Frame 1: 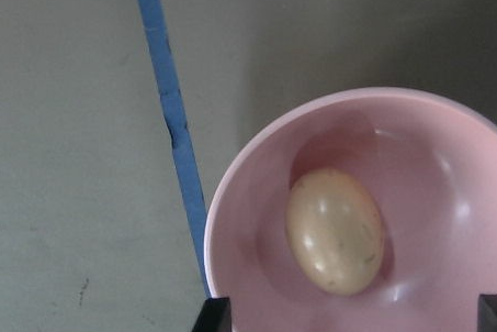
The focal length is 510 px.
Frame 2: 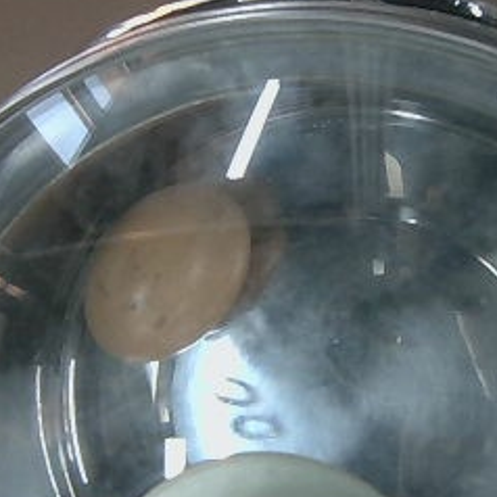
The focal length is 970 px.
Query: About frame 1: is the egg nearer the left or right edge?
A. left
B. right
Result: B. right
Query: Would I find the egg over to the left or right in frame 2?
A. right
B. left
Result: B. left
